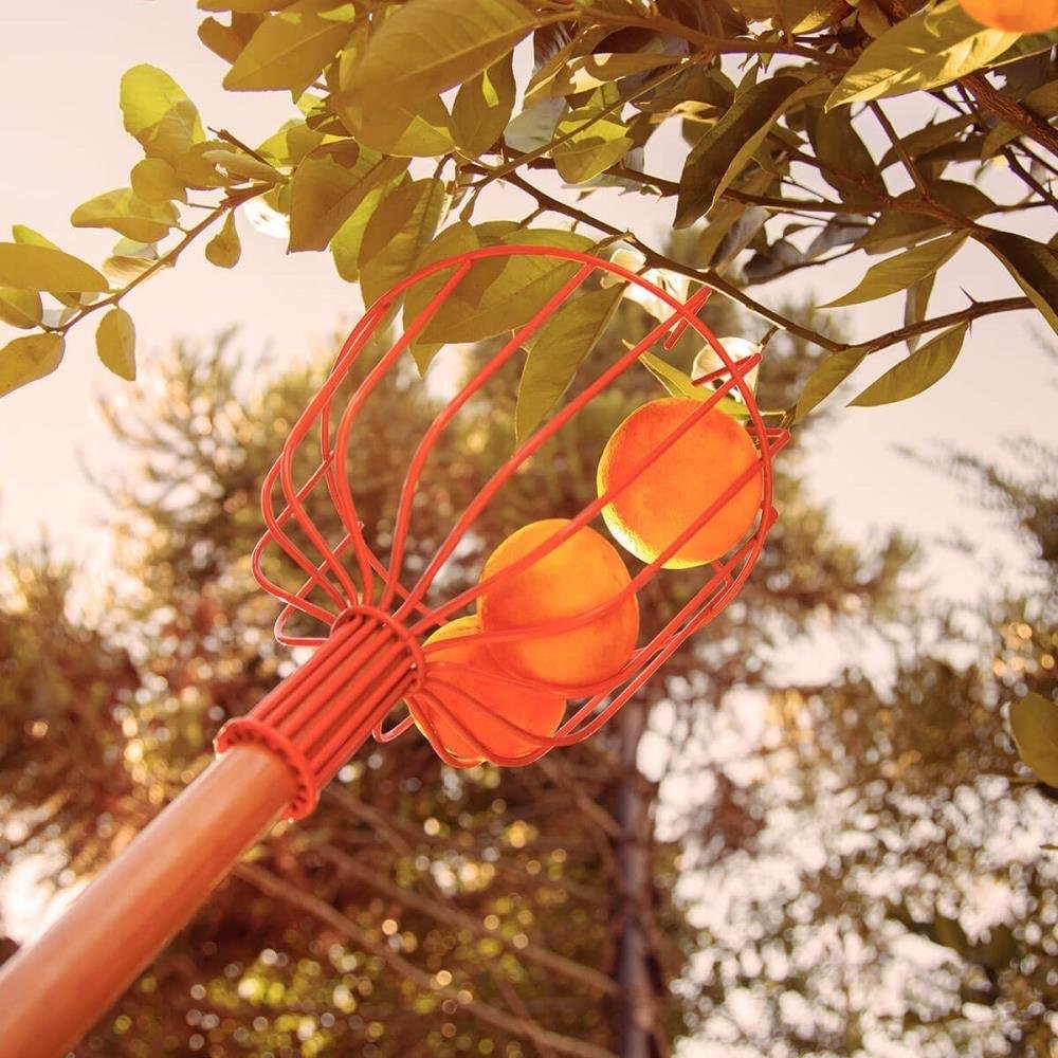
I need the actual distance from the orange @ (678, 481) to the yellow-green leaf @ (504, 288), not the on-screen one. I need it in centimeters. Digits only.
11.2

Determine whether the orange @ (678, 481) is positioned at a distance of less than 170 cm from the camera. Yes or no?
yes

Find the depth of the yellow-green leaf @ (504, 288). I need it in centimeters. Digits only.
71.6

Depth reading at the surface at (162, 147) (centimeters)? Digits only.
71.7

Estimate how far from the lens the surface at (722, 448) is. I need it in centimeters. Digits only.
70.6

